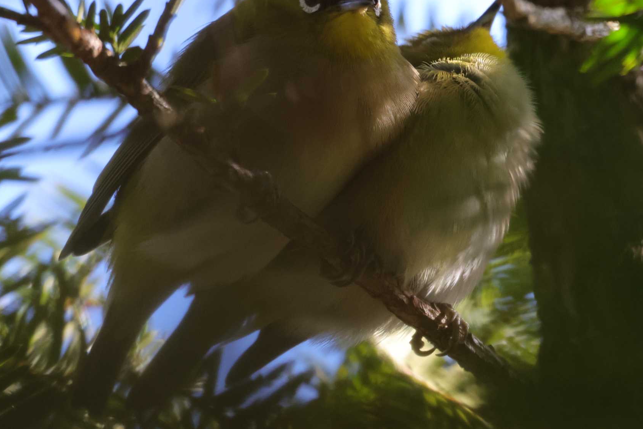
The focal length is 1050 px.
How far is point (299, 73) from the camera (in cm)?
20.3
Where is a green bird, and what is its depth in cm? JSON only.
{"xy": [278, 127], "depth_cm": 19.4}
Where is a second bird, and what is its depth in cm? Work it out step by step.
Location: (388, 213)
Opposite edges: (153, 405), (527, 87)
Size in pixels = √((527 − 153)² + (405 − 87)²) = 491 px
Real size ≈ 9.9 cm
Distance = focal length × real size ÷ size in pixels = 1050 × 9.9 ÷ 491 = 21.2 cm
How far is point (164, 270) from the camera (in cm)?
21.6
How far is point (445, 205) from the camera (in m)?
0.20
